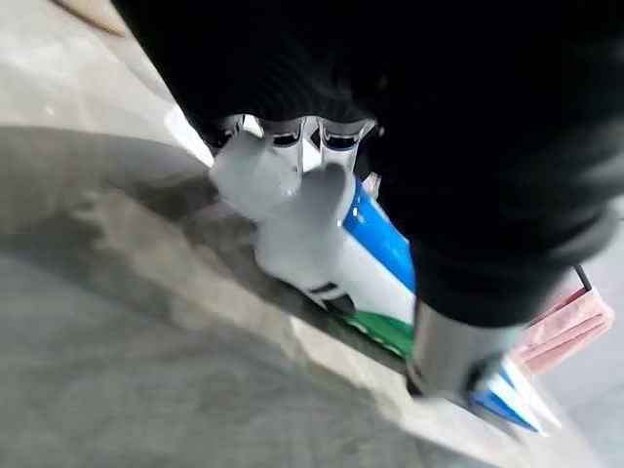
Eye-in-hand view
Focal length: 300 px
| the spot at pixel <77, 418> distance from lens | 8 cm |
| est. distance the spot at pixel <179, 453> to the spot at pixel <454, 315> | 9 cm |
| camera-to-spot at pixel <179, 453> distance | 9 cm |
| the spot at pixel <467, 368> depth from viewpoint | 10 cm |
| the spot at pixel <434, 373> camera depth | 11 cm |
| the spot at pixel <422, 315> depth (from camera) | 9 cm |
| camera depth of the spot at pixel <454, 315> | 8 cm |
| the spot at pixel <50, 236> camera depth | 10 cm |
